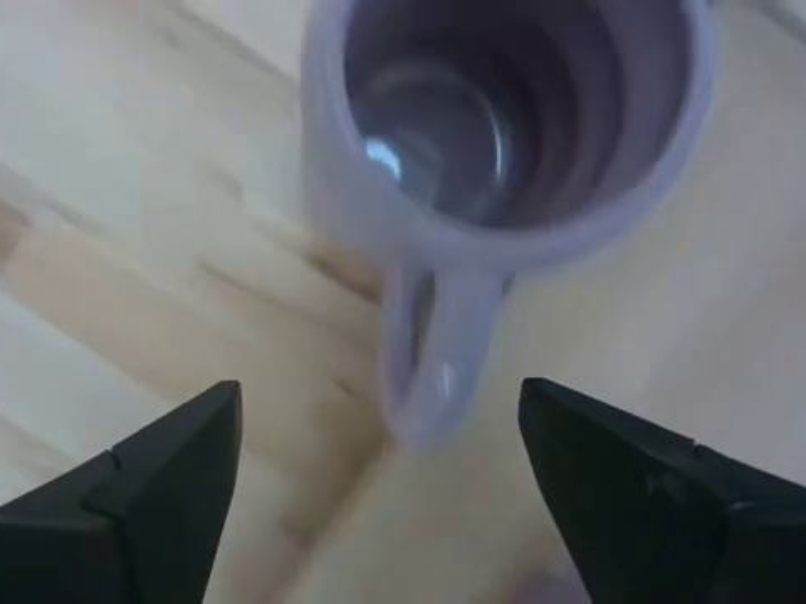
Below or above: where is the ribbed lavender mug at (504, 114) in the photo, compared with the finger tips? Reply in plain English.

The ribbed lavender mug at (504, 114) appears above the finger tips in the photo.

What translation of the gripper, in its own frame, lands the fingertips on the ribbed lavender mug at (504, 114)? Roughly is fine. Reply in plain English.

Relative to the jaws and in their own frame, the ribbed lavender mug at (504, 114) is 51 mm right, 51 mm up and 108 mm forward.

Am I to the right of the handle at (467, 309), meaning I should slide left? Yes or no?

no

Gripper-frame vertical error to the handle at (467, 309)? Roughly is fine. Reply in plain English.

In the gripper's frame, the handle at (467, 309) sits relative to its pointing line, up or down, at 12 mm up.

